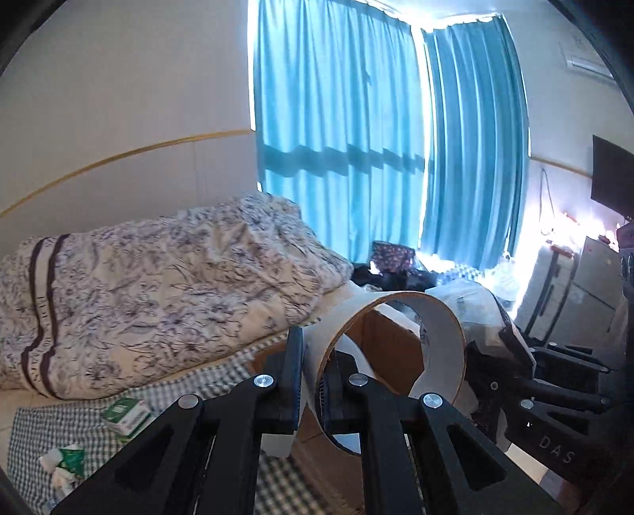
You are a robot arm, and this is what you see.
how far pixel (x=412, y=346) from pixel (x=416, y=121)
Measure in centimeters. Estimated: 205.6 cm.
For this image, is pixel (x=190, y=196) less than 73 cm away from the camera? no
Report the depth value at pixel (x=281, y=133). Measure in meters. Roughly 1.260 m from the viewpoint.
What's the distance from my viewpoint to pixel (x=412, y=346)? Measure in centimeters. Estimated at 34.6 cm.
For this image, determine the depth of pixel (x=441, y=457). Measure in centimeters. About 4.0 cm from the camera.
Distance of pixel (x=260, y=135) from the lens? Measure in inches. Depth: 46.9 in.
